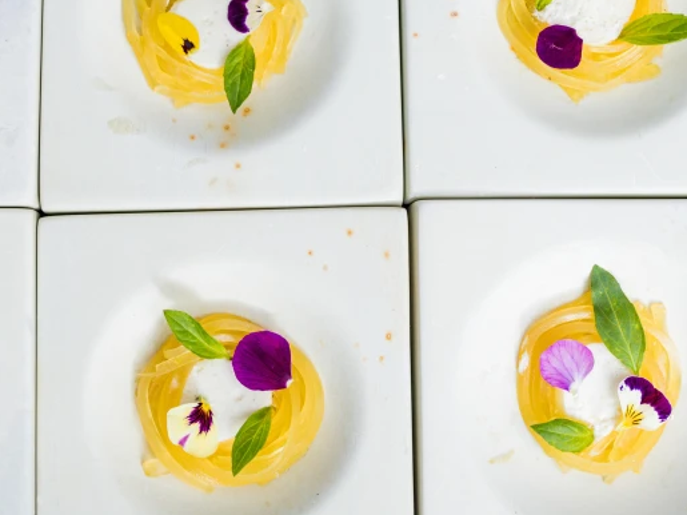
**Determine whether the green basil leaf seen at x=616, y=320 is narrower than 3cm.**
Yes

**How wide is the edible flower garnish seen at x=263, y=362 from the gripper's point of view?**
Roughly 2.1cm

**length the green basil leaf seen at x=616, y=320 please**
Roughly 4.1cm

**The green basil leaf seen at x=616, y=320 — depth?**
Roughly 44.9cm

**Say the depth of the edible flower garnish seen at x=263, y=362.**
Roughly 44.6cm

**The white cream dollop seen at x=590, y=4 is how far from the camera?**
Roughly 46.4cm

